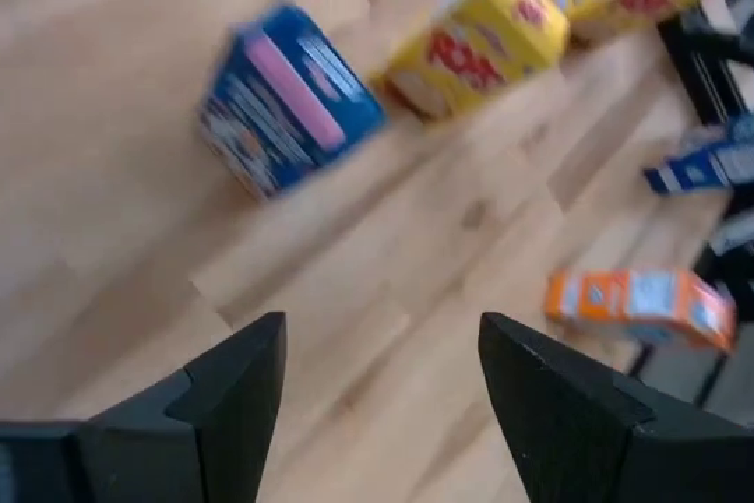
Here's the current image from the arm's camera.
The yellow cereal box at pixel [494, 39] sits twenty-five centimetres from the gripper's fingertips.
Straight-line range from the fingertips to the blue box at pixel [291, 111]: thirteen centimetres.
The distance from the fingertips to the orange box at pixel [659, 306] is thirty-three centimetres.
